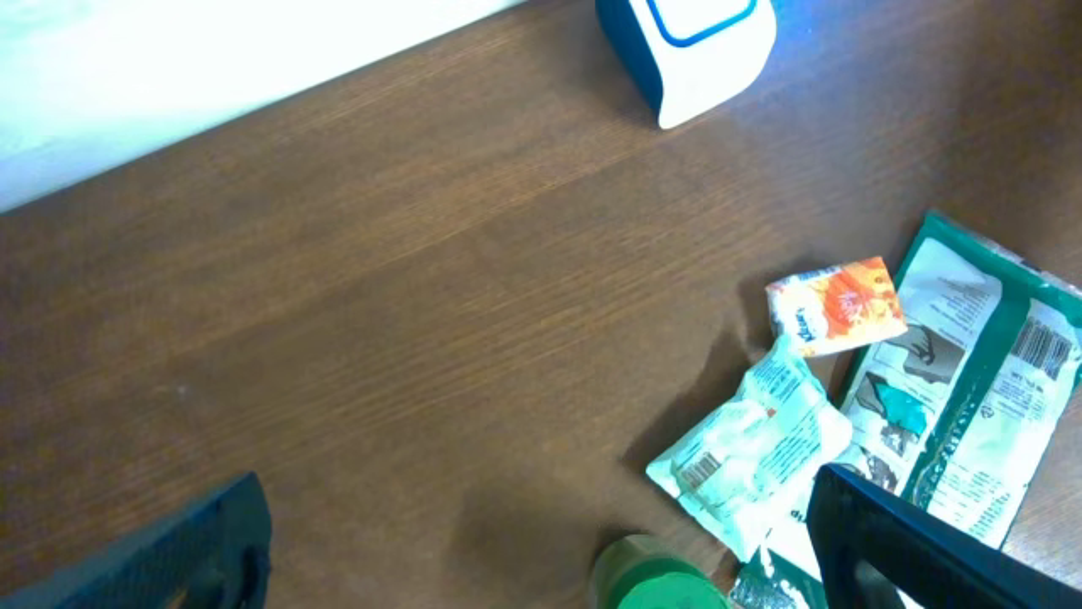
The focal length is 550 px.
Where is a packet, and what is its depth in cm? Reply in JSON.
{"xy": [737, 467], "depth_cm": 34.0}
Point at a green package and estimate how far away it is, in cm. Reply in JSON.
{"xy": [959, 388], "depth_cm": 36.4}
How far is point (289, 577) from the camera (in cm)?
34.8
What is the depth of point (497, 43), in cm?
42.0
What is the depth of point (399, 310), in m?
0.381
